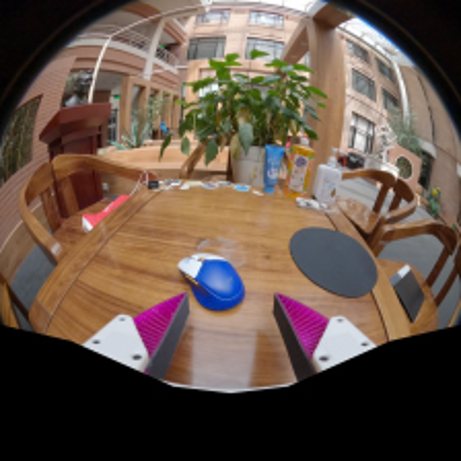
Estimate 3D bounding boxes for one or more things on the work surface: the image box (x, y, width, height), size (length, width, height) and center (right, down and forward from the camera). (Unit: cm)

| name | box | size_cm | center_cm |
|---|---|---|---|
| blue computer mouse | [179, 253, 66, 58] | [8.8, 5.4, 4.0] | [-2.5, 6.7, 23.1] |

